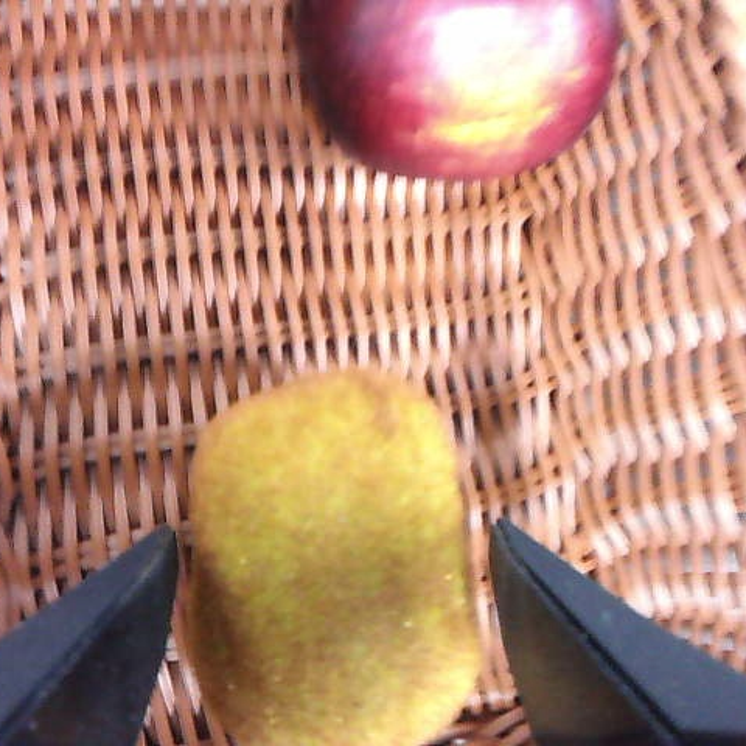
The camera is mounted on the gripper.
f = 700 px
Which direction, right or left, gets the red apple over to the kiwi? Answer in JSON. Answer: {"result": "left"}
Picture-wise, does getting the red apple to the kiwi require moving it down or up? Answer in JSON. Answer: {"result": "down"}
